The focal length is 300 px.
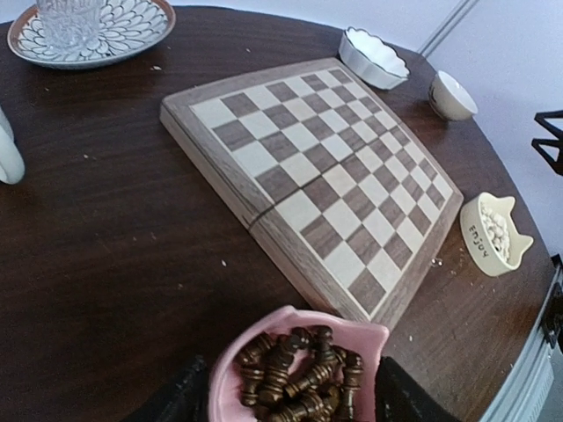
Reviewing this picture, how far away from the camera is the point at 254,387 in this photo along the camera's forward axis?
0.564 ft

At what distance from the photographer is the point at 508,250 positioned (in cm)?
39.0

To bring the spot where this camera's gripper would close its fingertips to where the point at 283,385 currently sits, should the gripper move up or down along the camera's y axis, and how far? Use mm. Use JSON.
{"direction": "down", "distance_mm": 58}

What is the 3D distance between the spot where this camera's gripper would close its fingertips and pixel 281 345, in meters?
0.100

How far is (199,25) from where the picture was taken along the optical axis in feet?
1.162

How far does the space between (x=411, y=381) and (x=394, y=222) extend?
9.02 inches

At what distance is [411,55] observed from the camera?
2.165 ft

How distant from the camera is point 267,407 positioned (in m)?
0.165

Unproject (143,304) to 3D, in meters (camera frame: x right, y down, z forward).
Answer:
(-0.102, 0.059, 0.184)

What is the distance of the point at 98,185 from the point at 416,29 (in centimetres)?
84.3

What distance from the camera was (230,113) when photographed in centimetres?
26.2

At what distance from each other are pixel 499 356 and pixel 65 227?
51.0cm

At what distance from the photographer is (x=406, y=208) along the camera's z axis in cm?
30.6

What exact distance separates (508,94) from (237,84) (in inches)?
28.67

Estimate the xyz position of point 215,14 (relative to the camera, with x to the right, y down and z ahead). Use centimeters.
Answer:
(-11.8, -32.8, 38.5)

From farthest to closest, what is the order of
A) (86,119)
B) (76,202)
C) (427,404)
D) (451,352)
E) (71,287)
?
(451,352) > (86,119) > (76,202) > (71,287) > (427,404)

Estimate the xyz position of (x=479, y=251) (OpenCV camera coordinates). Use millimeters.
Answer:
(265, 45, 354)

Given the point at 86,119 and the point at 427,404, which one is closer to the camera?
the point at 427,404

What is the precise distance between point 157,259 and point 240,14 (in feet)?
1.411

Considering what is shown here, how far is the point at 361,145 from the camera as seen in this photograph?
32.0cm

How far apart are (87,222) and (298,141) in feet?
0.662

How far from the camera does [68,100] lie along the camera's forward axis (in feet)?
0.725

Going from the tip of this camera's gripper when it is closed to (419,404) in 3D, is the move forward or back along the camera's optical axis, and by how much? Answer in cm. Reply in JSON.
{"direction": "back", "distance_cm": 3.2}

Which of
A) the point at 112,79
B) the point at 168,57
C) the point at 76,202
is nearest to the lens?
the point at 76,202

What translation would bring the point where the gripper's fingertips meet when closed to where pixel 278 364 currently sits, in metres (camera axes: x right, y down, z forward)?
(-0.009, 0.042, 0.086)

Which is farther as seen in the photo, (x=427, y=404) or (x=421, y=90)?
(x=421, y=90)

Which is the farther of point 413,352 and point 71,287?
point 413,352
